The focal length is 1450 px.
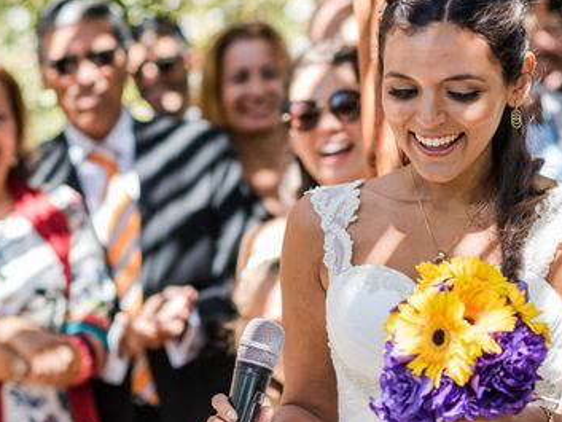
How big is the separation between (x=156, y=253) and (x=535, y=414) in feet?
10.1

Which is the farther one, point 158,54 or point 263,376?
point 158,54

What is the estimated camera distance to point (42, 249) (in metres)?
5.25

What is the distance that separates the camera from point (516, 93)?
10.2ft

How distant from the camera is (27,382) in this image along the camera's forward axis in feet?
16.6

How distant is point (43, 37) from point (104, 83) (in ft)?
1.16

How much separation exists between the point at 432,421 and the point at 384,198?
0.82 meters

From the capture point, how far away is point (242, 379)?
106 inches

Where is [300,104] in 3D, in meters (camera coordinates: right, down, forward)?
(0.06, -0.34, 4.65)

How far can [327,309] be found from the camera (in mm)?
3128

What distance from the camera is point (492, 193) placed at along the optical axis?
3144 mm

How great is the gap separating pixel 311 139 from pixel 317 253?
4.78 feet

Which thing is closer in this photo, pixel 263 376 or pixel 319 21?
pixel 263 376

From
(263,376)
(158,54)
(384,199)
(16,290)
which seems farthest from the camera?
(158,54)

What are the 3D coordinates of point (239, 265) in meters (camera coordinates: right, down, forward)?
(-0.14, 0.19, 4.97)

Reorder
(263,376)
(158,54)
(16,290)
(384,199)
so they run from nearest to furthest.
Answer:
1. (263,376)
2. (384,199)
3. (16,290)
4. (158,54)

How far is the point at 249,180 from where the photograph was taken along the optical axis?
234 inches

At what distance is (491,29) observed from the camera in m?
2.99

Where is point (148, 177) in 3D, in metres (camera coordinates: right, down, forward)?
(-0.52, -0.13, 5.74)

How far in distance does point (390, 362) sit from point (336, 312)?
507 mm

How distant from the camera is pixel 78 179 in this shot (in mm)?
5773

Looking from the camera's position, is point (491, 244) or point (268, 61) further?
point (268, 61)

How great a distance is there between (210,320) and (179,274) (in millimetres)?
287
